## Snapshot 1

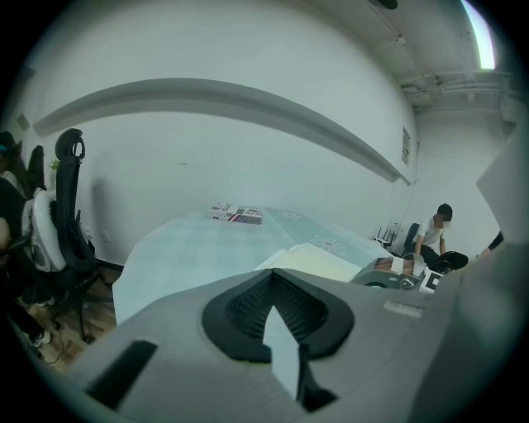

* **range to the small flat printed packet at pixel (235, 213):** 22.6 in
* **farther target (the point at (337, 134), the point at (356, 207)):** the point at (356, 207)
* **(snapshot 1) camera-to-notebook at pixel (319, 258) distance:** 14.5 in
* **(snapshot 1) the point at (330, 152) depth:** 38.5 in
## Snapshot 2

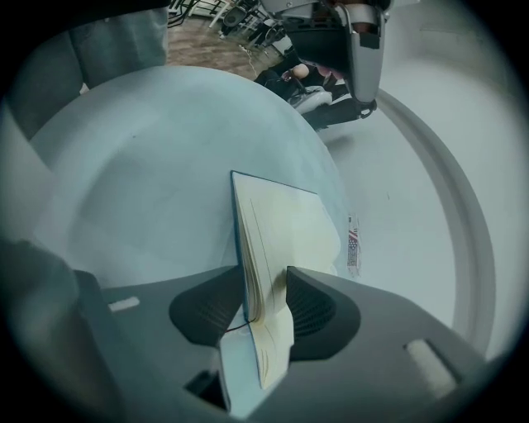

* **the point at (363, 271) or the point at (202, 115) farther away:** the point at (363, 271)
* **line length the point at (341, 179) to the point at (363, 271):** 21.1 in
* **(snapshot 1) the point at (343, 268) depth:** 12.9 in
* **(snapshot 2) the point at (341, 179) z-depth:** 21.2 in
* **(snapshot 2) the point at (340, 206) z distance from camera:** 16.4 in
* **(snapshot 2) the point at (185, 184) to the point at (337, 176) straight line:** 22.3 in
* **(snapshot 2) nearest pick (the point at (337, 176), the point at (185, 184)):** the point at (185, 184)
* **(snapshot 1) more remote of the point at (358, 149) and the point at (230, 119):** the point at (358, 149)
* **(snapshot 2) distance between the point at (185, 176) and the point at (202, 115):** 2.6 in
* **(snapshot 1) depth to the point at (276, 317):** 6.9 in
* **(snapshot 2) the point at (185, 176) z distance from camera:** 3.1 in
